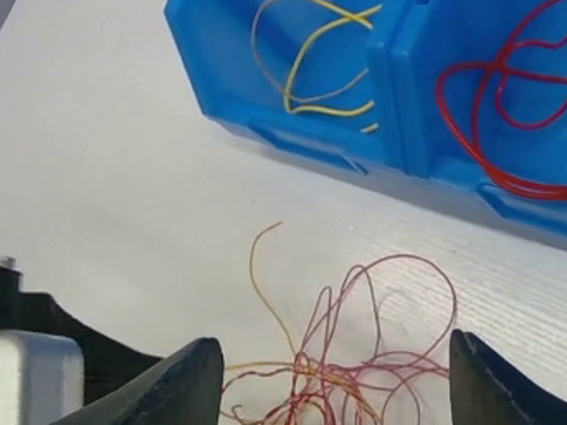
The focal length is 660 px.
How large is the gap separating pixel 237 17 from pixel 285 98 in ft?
0.205

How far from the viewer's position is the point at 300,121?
37.5 cm

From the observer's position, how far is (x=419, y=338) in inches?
13.87

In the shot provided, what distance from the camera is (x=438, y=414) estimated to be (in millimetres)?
333

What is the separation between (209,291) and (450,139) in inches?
7.95

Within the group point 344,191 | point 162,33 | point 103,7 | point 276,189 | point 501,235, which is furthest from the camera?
point 103,7

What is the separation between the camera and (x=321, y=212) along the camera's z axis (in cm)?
41.5

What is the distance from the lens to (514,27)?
1.129ft

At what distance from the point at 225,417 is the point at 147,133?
23.5 cm

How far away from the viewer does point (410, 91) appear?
29.5 cm

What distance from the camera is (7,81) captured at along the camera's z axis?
0.656 meters

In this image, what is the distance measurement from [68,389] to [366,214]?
258 millimetres

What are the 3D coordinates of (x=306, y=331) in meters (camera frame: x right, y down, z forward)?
(0.014, 0.072, 0.393)

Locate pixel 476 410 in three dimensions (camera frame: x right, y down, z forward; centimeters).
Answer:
(3.5, 3.5, 11.2)

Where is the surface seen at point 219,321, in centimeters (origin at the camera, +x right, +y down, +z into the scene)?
(-4.2, 7.2, 43.2)

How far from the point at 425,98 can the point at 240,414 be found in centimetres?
22.3

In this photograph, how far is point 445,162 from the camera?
12.52 inches

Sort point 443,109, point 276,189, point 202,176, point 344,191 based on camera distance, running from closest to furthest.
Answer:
point 443,109 < point 344,191 < point 276,189 < point 202,176

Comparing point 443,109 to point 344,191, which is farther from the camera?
point 344,191

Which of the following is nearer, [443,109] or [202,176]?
[443,109]

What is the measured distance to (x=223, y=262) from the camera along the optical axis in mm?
445

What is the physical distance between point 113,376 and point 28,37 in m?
0.494

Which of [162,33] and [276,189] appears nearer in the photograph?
[276,189]
